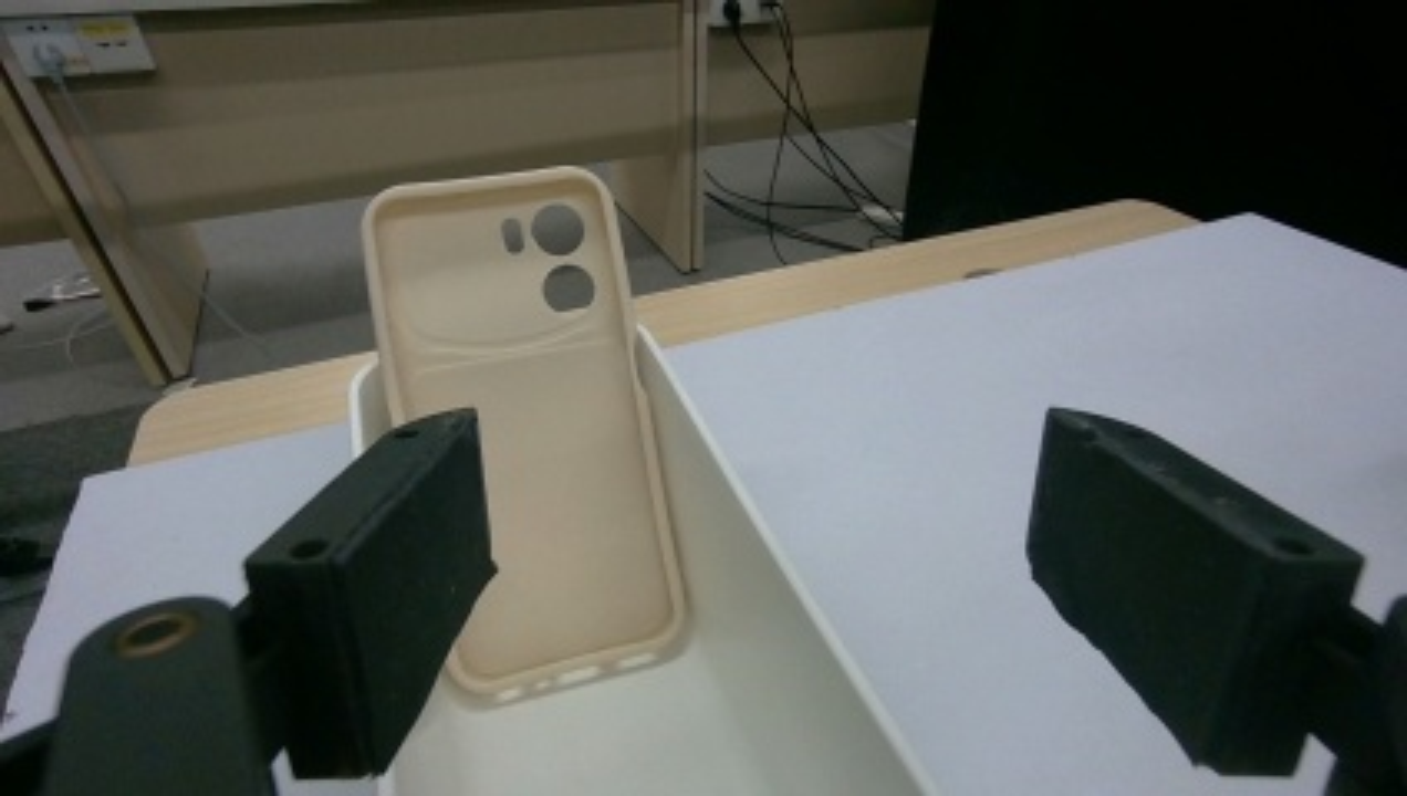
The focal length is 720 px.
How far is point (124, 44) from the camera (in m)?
1.179
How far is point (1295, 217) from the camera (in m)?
1.033
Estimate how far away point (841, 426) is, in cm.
36.8
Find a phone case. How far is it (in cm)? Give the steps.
Location: (529, 412)
Endpoints: (479, 179), (567, 682)
Apparent size = sqrt((567 - 479)^2 + (682 - 179)^2) = 511 px
Actual size: about 17.2 cm
Depth = focal length * actual size / apparent size = 720 * 17.2 / 511 = 24.2 cm
